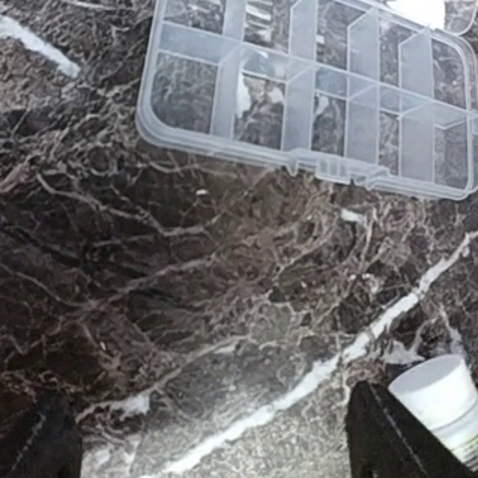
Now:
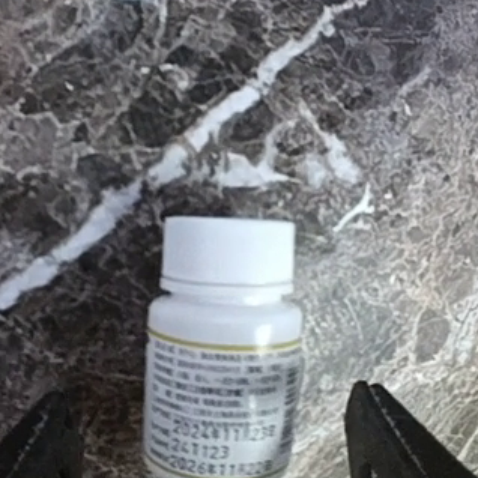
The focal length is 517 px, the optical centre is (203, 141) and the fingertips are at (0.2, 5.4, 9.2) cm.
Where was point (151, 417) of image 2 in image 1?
out of view
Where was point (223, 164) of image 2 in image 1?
[389, 348]
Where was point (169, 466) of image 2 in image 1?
out of view
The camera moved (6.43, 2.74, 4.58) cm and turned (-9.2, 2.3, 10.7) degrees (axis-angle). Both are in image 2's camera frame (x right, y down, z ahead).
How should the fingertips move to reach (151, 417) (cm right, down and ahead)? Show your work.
In image 1: out of view, so can't triangulate
Depth by eye: about 9.7 cm
Right of the camera: about -1.1 cm
Down from the camera: about 5.7 cm
Offset = (right, down, depth) - fingertips = (-1.1, 5.7, 9.7) - (0.2, 5.4, 9.2) = (-1.3, 0.3, 0.5) cm
Between the fingers? yes
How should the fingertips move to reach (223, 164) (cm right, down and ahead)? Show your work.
In image 1: (389, 348)
Lens distortion: too large to triangulate
Depth by eye: about 13.2 cm
Right of the camera = (x - centre x) * depth / focal length = (223 - 203) * 13.2 / 517 = 0.5 cm
Down from the camera = (y - centre y) * depth / focal length = (164 - 141) * 13.2 / 517 = 0.6 cm
Offset = (right, down, depth) - fingertips = (0.5, 0.6, 13.2) - (0.2, 5.4, 9.2) = (0.3, -4.8, 4.0) cm
Between the fingers? no
